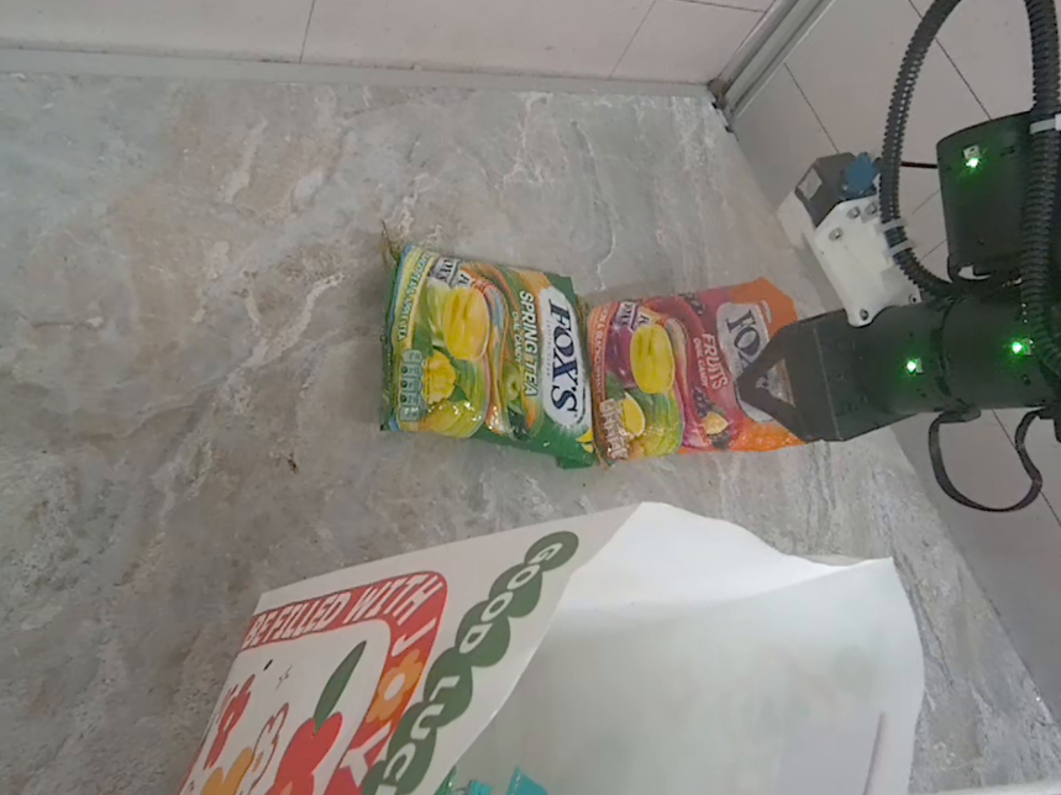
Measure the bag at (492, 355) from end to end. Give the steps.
Real span ≈ 13.7 cm
Endpoints: (386, 333), (584, 375)
Span in pixels = √((584 - 386)² + (375 - 333)²) = 202 px
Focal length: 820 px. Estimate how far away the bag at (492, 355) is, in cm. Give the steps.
Distance from the camera = focal length × real span / span in pixels = 820 × 13.7 / 202 = 55.6 cm
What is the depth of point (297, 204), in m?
0.549
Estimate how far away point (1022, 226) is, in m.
0.370
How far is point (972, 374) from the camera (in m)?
0.398
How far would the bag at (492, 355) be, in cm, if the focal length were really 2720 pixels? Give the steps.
Distance from the camera = focal length × real span / span in pixels = 2720 × 13.7 / 202 = 184.5 cm
